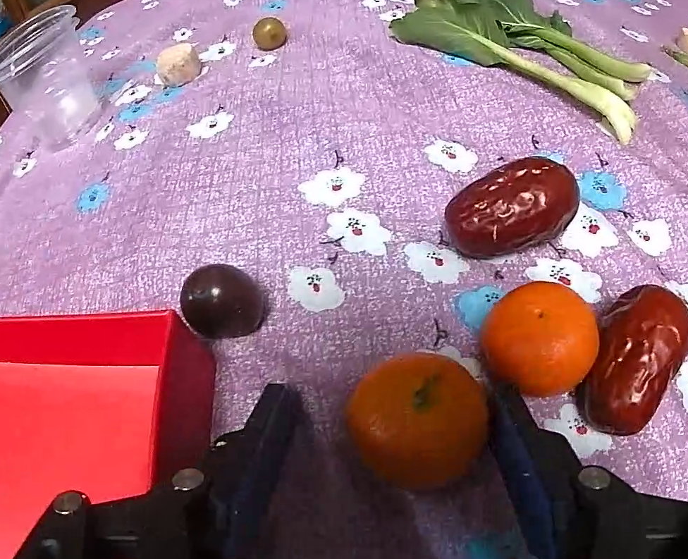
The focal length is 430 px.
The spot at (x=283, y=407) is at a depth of 11.1 cm.
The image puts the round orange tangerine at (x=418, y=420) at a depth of 9.3 cm.
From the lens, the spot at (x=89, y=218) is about 19.5 cm away.
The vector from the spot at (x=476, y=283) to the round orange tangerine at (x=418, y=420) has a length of 6.5 cm.
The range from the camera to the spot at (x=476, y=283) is 14.3 cm.
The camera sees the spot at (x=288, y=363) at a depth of 13.7 cm.
